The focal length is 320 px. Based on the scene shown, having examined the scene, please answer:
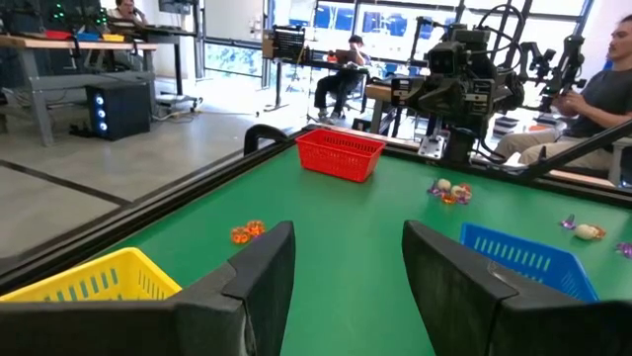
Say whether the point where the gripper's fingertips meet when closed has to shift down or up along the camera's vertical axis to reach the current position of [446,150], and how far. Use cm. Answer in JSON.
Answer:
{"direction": "up", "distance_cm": 8.6}

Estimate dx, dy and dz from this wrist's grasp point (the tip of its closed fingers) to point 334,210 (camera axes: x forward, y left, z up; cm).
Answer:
(37.7, -1.3, -2.6)

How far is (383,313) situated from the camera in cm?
30.1

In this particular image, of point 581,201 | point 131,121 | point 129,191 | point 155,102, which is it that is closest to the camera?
point 581,201

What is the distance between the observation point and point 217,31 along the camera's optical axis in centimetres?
432.5

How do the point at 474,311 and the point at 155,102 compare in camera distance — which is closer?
the point at 474,311

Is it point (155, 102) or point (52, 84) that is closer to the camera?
point (52, 84)

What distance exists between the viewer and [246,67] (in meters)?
4.39

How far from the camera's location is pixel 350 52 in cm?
354.5

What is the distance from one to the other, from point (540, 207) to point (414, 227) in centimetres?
61.1

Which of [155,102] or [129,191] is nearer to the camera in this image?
[129,191]

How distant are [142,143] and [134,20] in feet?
4.01

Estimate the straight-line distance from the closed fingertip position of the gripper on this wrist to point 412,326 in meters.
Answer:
0.23

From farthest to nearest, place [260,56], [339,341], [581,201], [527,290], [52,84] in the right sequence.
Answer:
[260,56] → [52,84] → [581,201] → [339,341] → [527,290]

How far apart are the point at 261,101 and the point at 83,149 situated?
218.4cm

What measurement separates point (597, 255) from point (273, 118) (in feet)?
11.86

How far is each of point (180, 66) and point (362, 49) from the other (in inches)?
83.31

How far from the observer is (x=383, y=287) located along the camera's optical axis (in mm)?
338

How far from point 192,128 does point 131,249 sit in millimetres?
3370

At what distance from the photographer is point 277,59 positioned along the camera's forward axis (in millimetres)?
3825

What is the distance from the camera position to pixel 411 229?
98 millimetres

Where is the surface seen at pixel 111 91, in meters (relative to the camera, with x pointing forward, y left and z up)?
(2.625, 1.723, 0.739)

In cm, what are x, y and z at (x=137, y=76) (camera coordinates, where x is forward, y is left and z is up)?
(297.1, 169.7, 97.4)

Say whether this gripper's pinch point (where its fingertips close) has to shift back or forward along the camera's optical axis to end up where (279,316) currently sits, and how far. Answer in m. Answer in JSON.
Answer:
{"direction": "back", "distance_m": 0.025}

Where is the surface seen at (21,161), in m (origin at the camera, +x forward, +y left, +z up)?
(2.223, 2.093, 0.133)

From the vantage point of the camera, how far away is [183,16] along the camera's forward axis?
3546 mm

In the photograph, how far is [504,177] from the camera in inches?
26.76
